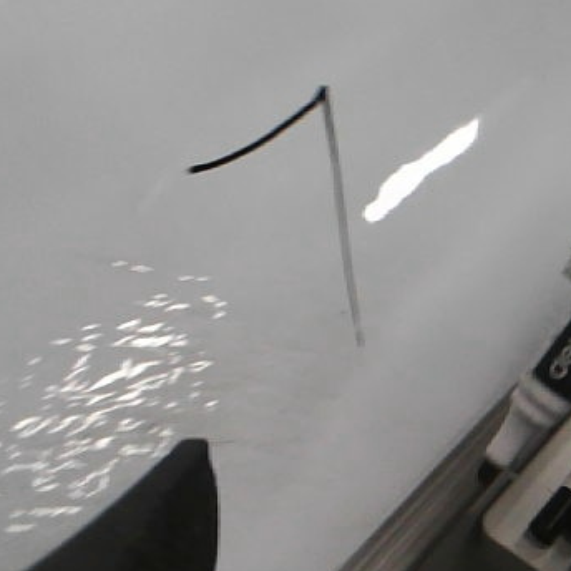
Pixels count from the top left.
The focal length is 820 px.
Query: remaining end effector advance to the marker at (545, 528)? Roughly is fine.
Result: 29 cm.
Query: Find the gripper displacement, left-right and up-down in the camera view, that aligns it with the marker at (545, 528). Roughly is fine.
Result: Right: 8 cm and down: 23 cm.
